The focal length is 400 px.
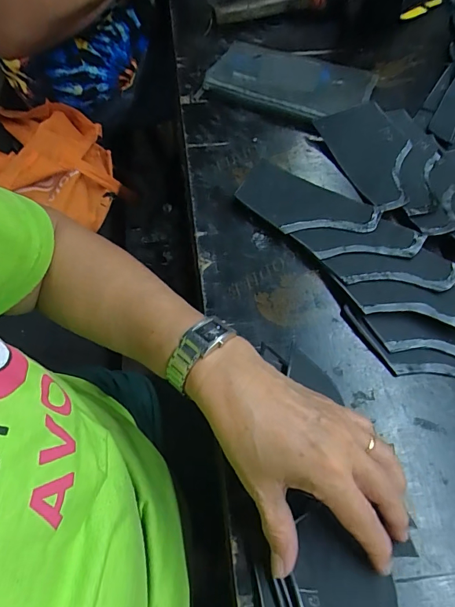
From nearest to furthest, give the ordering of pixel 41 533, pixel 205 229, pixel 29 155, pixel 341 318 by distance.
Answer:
pixel 41 533, pixel 341 318, pixel 205 229, pixel 29 155

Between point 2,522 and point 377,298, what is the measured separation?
12.34 inches

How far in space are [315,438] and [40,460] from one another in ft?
0.490

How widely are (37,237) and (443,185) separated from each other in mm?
399

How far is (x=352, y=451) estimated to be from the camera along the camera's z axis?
242 millimetres

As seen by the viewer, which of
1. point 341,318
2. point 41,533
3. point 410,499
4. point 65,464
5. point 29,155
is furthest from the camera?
point 29,155

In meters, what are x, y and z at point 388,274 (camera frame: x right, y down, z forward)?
(0.150, -0.027, 0.372)

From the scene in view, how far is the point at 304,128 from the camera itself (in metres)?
0.482

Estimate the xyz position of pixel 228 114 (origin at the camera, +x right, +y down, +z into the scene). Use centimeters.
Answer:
(0.1, -23.7, 50.2)

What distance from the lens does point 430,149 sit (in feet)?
1.448

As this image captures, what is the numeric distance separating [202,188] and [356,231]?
17.2 centimetres

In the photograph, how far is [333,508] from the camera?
0.235m

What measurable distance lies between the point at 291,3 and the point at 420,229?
401mm

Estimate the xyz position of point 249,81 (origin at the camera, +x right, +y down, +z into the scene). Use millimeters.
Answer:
(29, -288, 520)

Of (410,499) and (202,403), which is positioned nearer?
(202,403)

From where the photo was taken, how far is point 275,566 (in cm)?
25.3

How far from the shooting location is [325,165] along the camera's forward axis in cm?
45.7

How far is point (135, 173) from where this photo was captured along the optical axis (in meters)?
1.270

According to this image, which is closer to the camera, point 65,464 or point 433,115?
point 65,464

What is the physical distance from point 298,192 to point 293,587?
0.348m

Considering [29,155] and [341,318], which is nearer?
[341,318]

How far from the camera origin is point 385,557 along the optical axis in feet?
0.800

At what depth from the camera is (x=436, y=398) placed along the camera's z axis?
1.087ft
